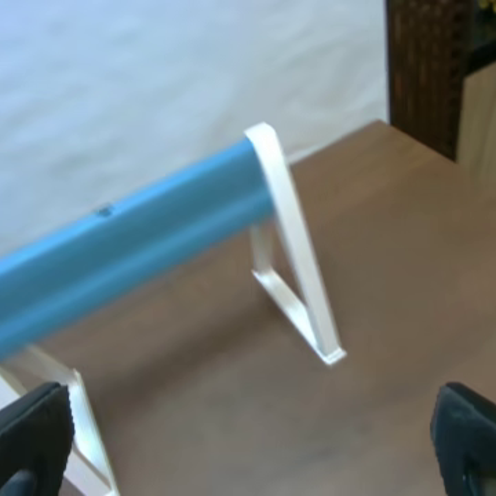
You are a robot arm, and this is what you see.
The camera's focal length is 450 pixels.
gripper lateral delta to the blue-barred stand located at <109, 248>:
Left: 11.7 centimeters.
